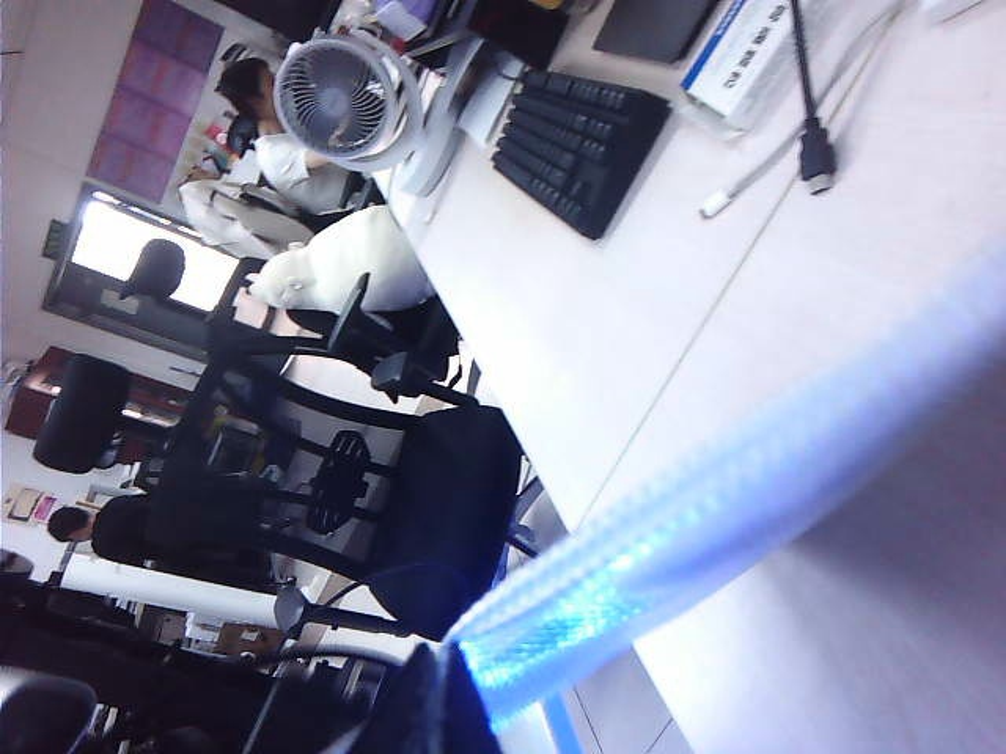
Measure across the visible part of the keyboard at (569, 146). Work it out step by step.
True size ≈ 13.3 cm
Edges: (540, 203), (602, 83)
Size in the image = √((602 - 540)² + (203 - 83)²) = 135 px
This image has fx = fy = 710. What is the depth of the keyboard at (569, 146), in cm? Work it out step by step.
Distance = focal length × true size / size in the image = 710 × 13.3 / 135 = 69.9 cm
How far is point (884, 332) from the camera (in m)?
0.368
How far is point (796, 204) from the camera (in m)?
0.457
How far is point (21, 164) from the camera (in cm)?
521.0
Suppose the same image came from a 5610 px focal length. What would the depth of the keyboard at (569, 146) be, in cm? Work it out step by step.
Distance = focal length × true size / size in the image = 5610 × 13.3 / 135 = 552.7 cm
